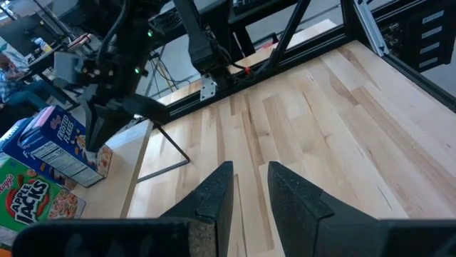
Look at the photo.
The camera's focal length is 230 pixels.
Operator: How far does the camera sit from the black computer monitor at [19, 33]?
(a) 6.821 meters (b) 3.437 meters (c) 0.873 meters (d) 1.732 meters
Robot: b
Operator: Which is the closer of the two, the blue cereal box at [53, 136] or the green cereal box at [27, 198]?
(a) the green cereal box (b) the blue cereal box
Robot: a
